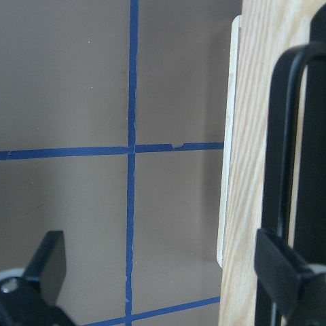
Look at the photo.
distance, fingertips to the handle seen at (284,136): 7.5 centimetres
